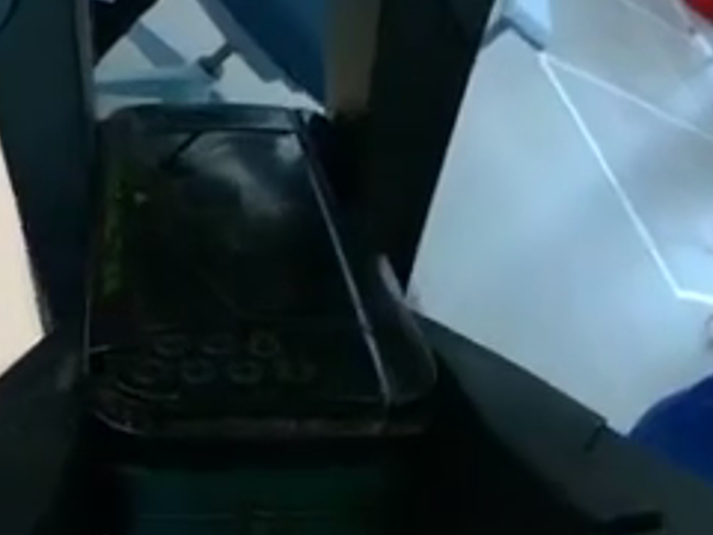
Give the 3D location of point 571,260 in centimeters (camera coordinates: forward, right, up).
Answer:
(327.1, 65.5, 3.3)

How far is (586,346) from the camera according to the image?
301.0 cm

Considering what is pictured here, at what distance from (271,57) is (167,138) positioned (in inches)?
62.28

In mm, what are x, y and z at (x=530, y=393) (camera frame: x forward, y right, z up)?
(87, 14, -10)

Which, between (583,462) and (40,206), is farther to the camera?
(40,206)

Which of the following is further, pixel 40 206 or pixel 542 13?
pixel 542 13

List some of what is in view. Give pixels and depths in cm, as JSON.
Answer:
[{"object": "packet", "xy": [248, 286], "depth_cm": 9.2}]

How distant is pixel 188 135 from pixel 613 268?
3455 millimetres

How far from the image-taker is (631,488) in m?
0.071

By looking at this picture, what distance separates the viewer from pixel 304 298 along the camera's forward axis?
0.303 feet

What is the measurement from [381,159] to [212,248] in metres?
0.022

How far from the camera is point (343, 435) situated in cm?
8.3

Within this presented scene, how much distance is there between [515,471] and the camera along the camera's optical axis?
7.3 centimetres

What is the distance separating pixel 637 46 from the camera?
17.374 ft

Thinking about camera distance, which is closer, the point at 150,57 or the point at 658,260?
the point at 150,57

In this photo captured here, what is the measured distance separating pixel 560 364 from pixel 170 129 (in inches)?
109.81

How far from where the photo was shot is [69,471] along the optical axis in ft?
0.235

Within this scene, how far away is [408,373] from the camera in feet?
0.287
